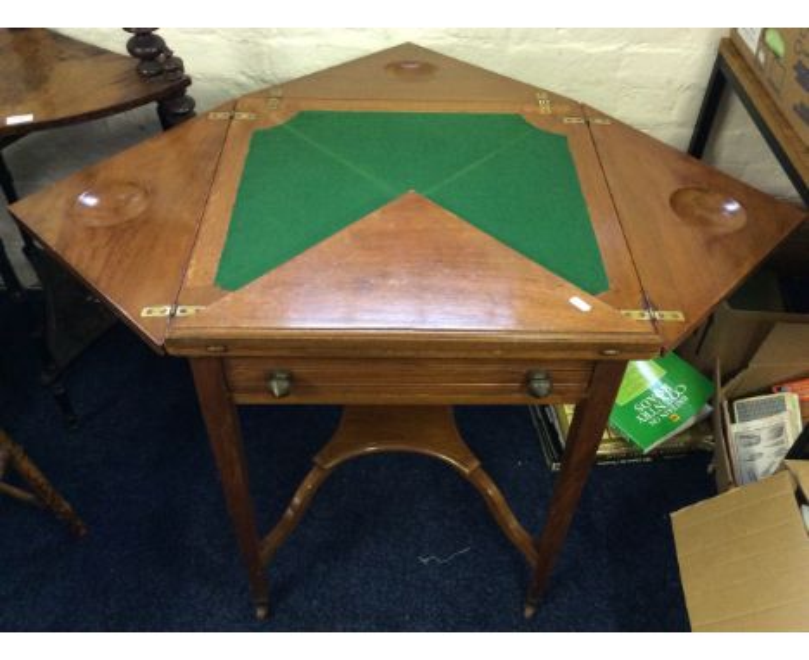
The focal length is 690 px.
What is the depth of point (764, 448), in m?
1.47
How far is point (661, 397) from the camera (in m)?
1.62
